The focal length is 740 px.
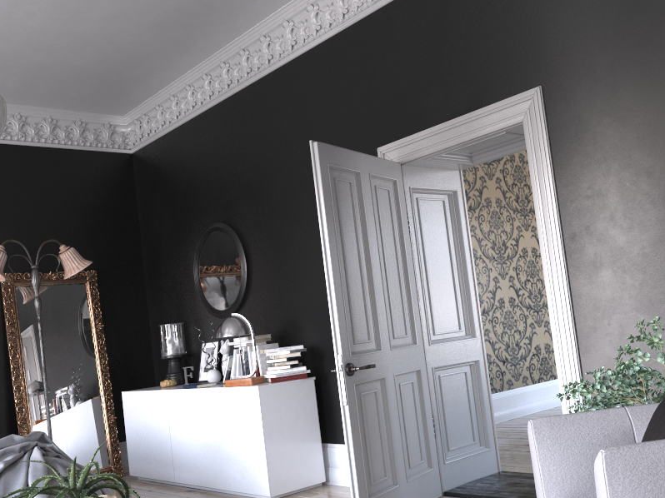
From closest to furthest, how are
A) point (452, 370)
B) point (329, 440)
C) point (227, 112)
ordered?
point (452, 370), point (329, 440), point (227, 112)

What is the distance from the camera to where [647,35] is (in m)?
3.99

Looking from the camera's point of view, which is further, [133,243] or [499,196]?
[499,196]

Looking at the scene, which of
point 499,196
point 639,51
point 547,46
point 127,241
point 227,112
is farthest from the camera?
point 499,196

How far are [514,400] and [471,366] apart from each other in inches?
128

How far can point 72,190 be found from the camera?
26.1ft

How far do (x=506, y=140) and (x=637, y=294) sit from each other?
1604 millimetres

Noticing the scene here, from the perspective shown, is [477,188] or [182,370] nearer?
[182,370]

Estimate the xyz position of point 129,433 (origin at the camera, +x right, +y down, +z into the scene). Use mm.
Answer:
(-2017, 1834, 7242)

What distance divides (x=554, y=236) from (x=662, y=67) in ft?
3.48

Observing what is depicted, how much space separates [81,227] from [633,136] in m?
5.84

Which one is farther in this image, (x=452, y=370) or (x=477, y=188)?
(x=477, y=188)

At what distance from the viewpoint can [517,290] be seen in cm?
895

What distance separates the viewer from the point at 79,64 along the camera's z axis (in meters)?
6.79

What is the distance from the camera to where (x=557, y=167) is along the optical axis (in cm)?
439

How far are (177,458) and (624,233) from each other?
4.35 m

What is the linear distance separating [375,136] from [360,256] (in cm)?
123

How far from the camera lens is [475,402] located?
219 inches

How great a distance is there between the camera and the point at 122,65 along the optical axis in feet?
22.7

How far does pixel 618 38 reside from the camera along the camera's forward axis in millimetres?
4110

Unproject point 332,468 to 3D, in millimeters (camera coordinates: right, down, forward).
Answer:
(4, 1775, 5890)

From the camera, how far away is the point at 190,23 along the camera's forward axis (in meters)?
6.24

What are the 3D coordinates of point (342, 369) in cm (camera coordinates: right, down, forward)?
(6, 71, 431)
